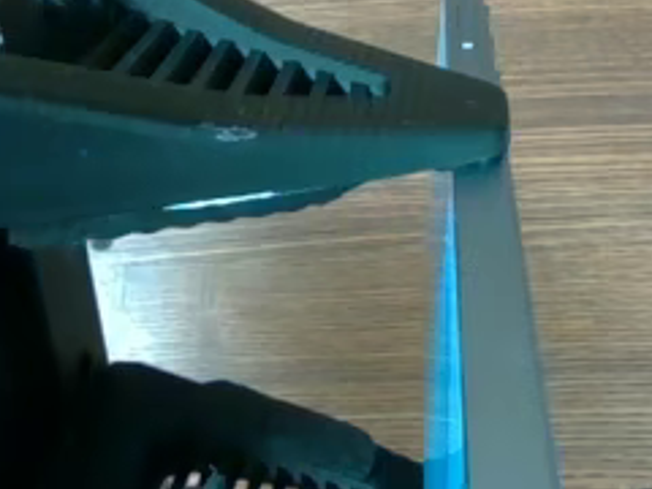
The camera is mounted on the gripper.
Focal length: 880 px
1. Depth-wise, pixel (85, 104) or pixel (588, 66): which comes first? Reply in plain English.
I'd say pixel (85, 104).
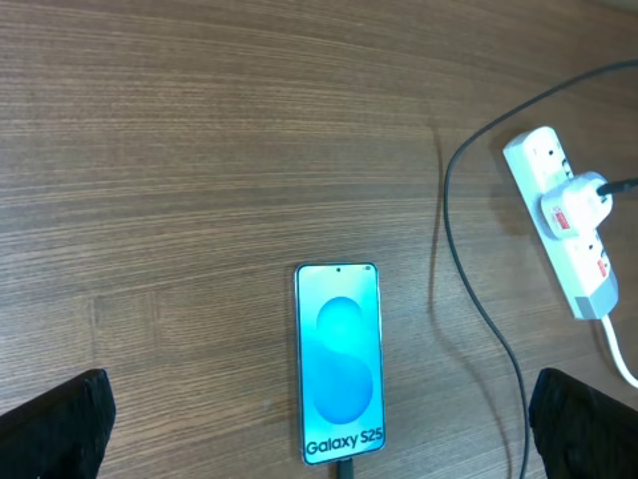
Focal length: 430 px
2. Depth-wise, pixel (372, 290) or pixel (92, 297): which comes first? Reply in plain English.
I'd say pixel (92, 297).
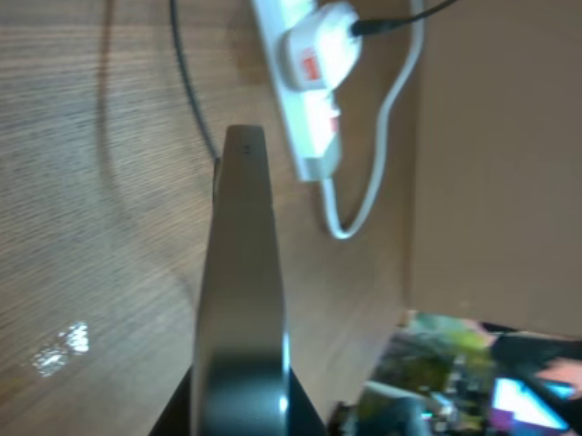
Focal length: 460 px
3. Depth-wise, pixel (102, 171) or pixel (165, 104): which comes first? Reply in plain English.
I'd say pixel (102, 171).
